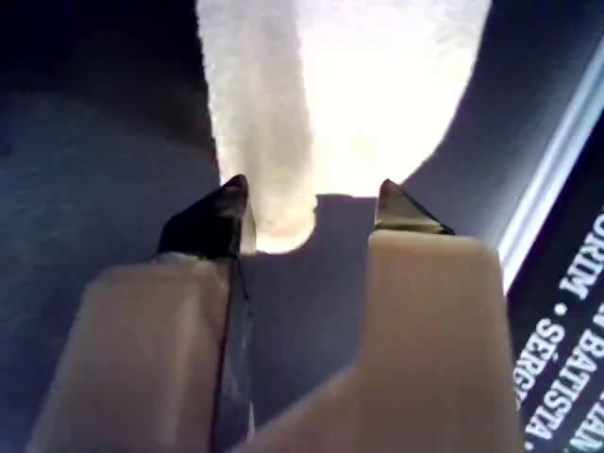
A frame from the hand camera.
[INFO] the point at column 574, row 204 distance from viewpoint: 498 millimetres.
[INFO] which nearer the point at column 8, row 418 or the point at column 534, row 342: The point at column 8, row 418.
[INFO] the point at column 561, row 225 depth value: 509 millimetres.
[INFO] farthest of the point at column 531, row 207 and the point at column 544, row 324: The point at column 544, row 324.
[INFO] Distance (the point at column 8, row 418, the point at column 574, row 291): 515 millimetres.
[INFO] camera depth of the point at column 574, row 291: 513 millimetres.
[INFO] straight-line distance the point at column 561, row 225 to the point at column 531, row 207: 87 millimetres.
